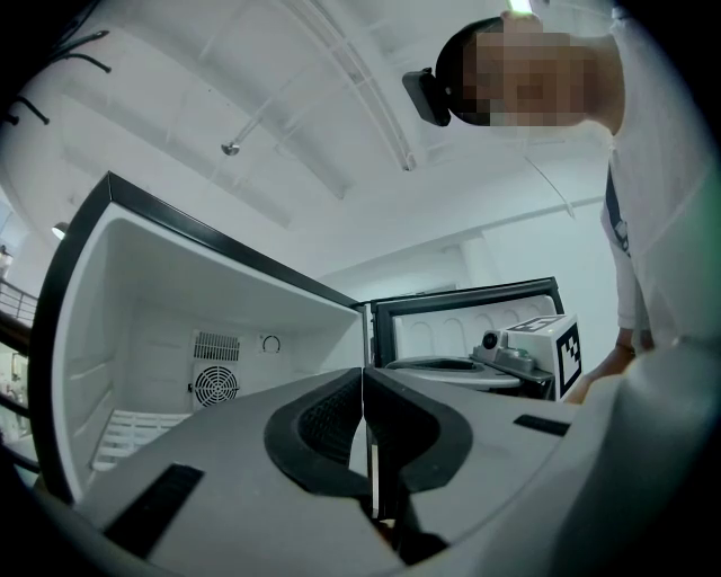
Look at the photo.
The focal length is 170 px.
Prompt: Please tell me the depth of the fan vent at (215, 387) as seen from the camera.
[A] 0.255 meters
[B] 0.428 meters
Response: [A] 0.255 meters

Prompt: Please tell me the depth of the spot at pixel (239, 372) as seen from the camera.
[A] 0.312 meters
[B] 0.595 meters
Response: [A] 0.312 meters

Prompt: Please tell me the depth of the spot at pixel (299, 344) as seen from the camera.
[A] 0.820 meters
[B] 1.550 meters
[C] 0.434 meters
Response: [C] 0.434 meters

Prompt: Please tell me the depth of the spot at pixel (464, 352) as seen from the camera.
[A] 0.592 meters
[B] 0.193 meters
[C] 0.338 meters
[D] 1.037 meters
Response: [C] 0.338 meters

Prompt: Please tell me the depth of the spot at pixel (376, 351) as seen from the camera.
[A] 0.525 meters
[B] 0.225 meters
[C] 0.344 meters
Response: [C] 0.344 meters

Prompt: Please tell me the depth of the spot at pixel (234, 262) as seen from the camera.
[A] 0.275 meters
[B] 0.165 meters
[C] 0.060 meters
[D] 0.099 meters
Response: [B] 0.165 meters

